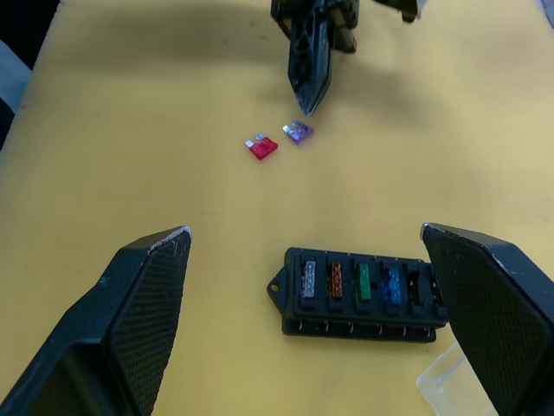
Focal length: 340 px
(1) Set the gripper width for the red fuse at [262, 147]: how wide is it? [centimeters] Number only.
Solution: 1.8
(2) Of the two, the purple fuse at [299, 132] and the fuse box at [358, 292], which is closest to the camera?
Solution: fuse box
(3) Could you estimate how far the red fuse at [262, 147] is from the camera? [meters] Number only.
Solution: 0.253
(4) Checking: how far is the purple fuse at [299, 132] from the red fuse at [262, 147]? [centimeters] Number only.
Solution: 3.4
